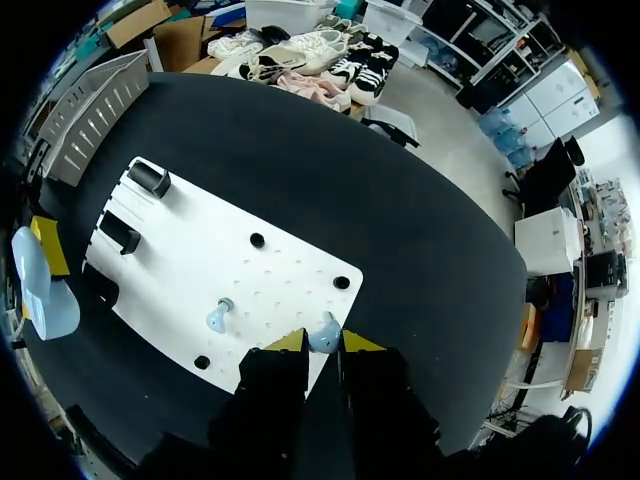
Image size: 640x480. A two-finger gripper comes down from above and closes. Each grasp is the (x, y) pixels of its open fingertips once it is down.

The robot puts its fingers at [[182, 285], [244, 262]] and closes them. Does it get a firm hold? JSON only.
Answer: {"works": false, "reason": "misses"}

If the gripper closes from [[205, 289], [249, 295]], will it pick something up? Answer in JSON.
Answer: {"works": false, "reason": "slips"}

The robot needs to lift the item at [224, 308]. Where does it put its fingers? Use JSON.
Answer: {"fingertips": [[203, 307], [244, 316]]}

